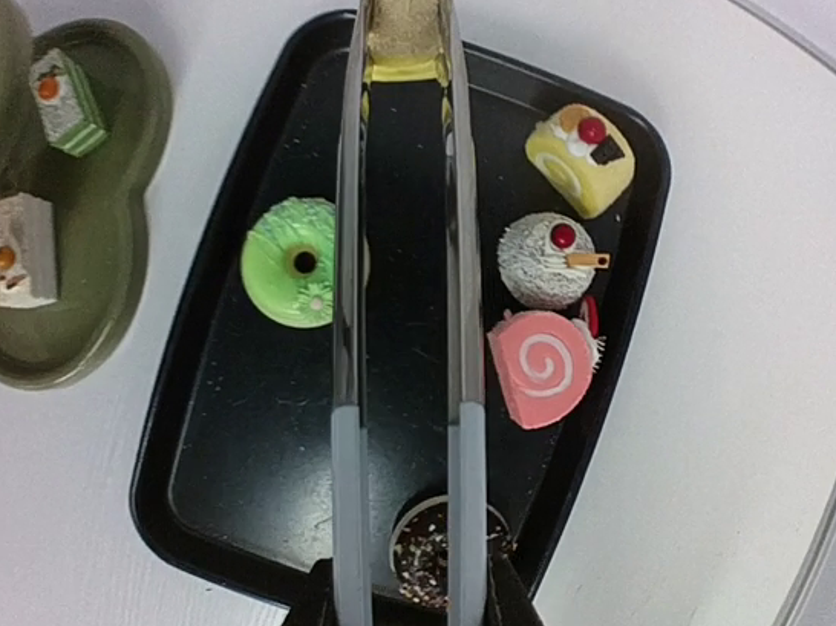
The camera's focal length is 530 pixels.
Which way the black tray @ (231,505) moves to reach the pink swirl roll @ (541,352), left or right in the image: right.
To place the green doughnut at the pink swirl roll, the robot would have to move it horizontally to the right in the image.
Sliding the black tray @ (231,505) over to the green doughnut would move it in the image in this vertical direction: up.
